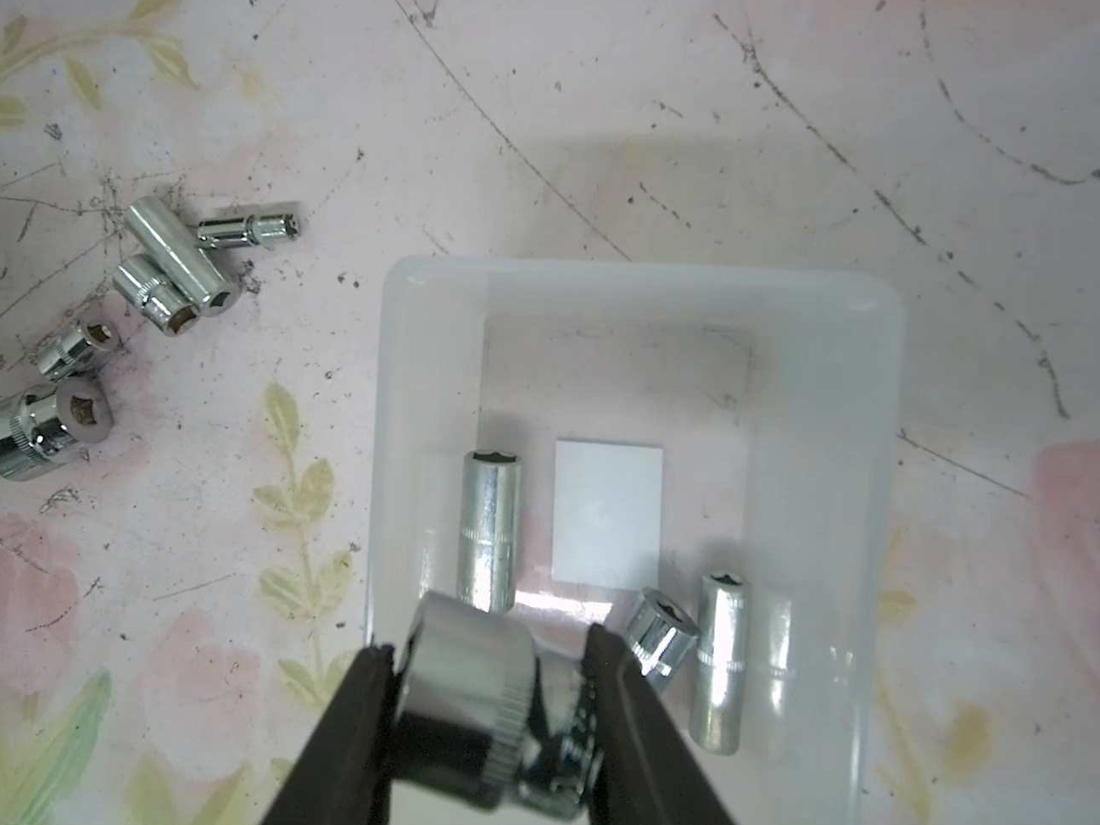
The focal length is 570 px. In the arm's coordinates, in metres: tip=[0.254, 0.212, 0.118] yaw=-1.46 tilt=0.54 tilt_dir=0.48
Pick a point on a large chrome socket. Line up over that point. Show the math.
Large chrome socket: at (490, 707)
Spot straight below the gripper: (485, 669)
Offset right in the image ≈ 0.004 m
Offset up in the image ≈ 0.003 m
Image right, in the arm's axes = (cos(yaw), sin(yaw)) = (cos(-1.46), sin(-1.46)) = (0.111, -0.994)
Image up, in the arm's axes = (-sin(yaw), cos(yaw)) = (0.994, 0.111)
Move = offset right × image right + offset up × image up = 0.004 × (0.111, -0.994) + 0.003 × (0.994, 0.111) = (0.003, -0.004) m
Goal = tip + move = (0.254, 0.212) + (0.003, -0.004) = (0.257, 0.208) m
Distance to move = √(0.003² + (-0.004)²) = 0.005 m
Already lined up (within 0.02 m)? 0.005 < 0.02, so yes
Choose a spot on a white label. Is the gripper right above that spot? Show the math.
White label: at (607, 511)
Spot straight below the gripper: (485, 669)
Offset right in the image ≈ 0.020 m
Offset up in the image ≈ 0.001 m
Image right, in the arm's axes = (cos(yaw), sin(yaw)) = (cos(-1.46), sin(-1.46)) = (0.111, -0.994)
Image up, in the arm's axes = (-sin(yaw), cos(yaw)) = (0.994, 0.111)
Move = offset right × image right + offset up × image up = 0.020 × (0.111, -0.994) + 0.001 × (0.994, 0.111) = (0.003, -0.020) m
Goal = tip + move = (0.254, 0.212) + (0.003, -0.020) = (0.257, 0.192) m
Distance to move = √(0.003² + (-0.020)²) = 0.02022 m
Lined up (within 0.02 m)? 0.02022 ≥ 0.02, so no
